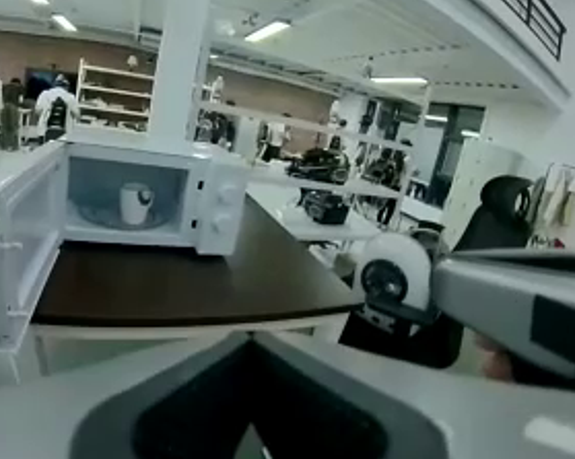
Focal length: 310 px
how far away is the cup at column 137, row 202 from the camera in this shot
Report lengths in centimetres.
About 67.8 cm from the camera.
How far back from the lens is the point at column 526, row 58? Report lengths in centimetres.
It's about 274.7 cm away.
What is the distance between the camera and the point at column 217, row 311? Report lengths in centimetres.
The depth is 58.3 cm.
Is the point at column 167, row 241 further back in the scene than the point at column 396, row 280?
no
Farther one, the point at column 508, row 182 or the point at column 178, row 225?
Probably the point at column 508, row 182.
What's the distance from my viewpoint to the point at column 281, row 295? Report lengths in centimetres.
It's 70.6 cm away.
